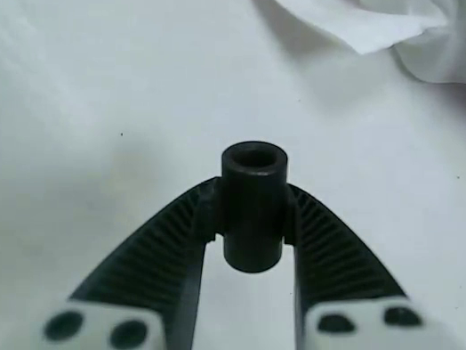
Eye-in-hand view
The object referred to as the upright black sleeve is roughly 4.4cm long.
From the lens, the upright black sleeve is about 12.0cm away.
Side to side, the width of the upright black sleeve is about 2.2cm.
